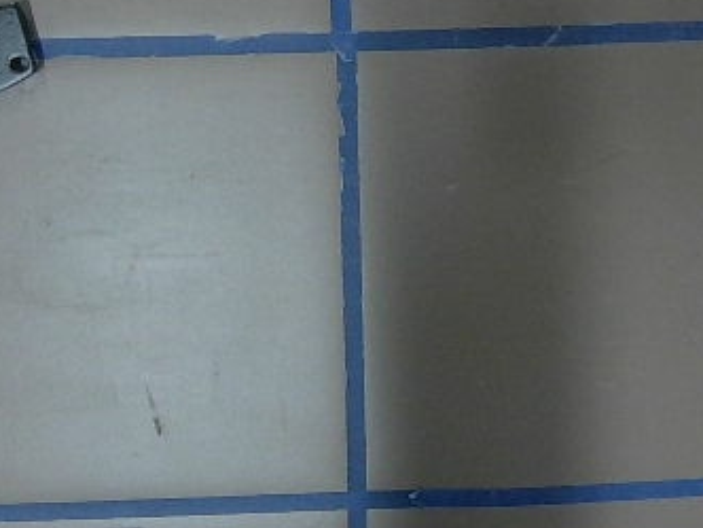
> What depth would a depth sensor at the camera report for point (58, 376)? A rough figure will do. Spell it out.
Fifty-one centimetres
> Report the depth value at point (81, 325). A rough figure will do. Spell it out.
Fifty-one centimetres
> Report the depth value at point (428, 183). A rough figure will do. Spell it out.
Forty-nine centimetres
